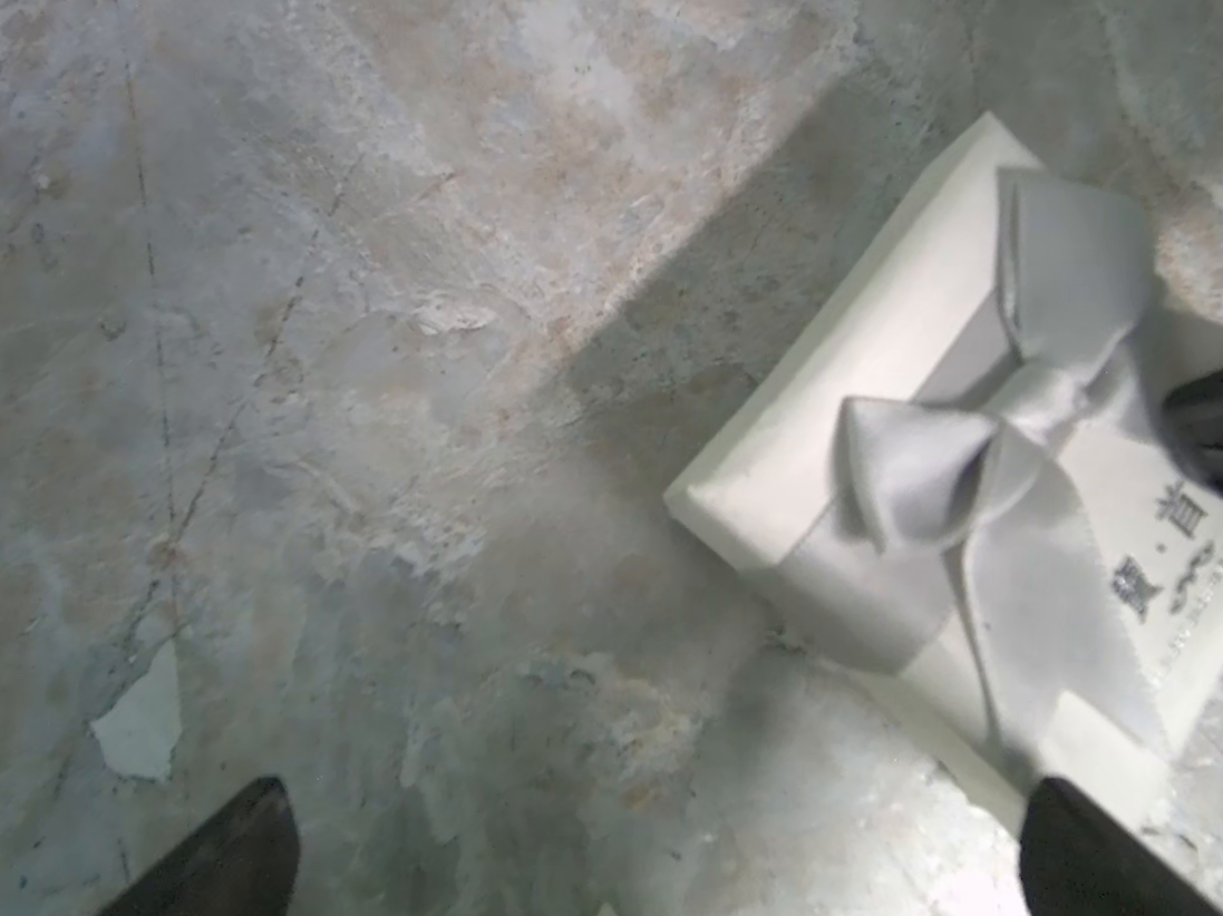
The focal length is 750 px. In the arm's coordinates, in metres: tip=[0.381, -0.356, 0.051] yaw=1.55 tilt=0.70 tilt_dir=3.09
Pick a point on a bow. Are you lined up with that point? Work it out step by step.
Bow: pixel (957, 478)
Spot straight below the gripper: (652, 732)
Error right in the picture ~ 0.037 m
Error up in the picture ~ 0.038 m
Picture right, in the arm's axes = (cos(yaw), sin(yaw)) = (cos(1.55), sin(1.55)) = (0.021, 1.000)
Picture up, in the arm's axes = (-sin(yaw), cos(yaw)) = (-1.000, 0.021)
Move = error right * picture right + error up * picture up = 0.037 * (0.021, 1.000) + 0.038 * (-1.000, 0.021) = (-0.037, 0.038) m
Goal = tip + move = (0.381, -0.356) + (-0.037, 0.038) = (0.344, -0.318) m
Length of the move = sqrt((-0.037)**2 + 0.038**2) = 0.053 m
Lined up (within 0.02 m)? 0.053 >= 0.02, so no
